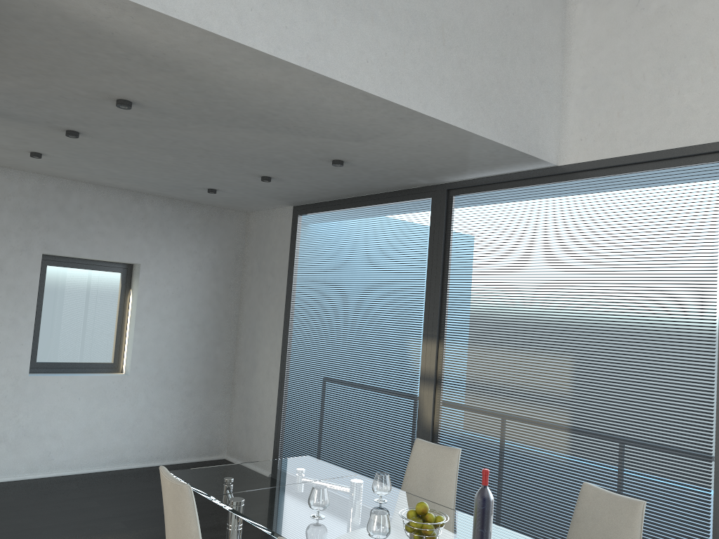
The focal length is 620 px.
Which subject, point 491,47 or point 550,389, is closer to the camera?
point 491,47

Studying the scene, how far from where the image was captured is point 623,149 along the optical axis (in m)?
3.69

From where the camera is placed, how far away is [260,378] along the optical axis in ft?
21.1

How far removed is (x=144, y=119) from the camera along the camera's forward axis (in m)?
3.66

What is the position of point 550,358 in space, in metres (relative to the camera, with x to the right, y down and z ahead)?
(1.20, 0.56, 3.91)

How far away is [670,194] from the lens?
3.48m

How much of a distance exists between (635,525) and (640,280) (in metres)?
1.46

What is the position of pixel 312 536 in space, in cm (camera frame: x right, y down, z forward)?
(-19, 109, 253)

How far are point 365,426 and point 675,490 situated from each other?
2466mm

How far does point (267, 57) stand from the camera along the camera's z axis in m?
2.63

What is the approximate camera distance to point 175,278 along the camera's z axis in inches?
253

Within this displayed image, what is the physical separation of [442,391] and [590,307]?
1.33m

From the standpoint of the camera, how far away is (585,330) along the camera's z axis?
3785 millimetres

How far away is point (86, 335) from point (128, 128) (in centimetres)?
290

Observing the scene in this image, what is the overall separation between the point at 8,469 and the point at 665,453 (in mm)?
5180

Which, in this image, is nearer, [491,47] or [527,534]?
[491,47]

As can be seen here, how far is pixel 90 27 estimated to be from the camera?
2.46m

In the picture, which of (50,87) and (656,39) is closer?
(50,87)

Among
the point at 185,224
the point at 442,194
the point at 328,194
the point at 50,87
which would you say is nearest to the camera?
the point at 50,87

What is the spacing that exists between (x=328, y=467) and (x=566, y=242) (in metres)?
2.01

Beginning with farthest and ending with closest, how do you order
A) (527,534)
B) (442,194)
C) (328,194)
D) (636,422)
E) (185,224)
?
(185,224), (328,194), (442,194), (527,534), (636,422)

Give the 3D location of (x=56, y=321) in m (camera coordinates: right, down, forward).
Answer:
(-2.86, 0.49, 5.87)

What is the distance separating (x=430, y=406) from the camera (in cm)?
463
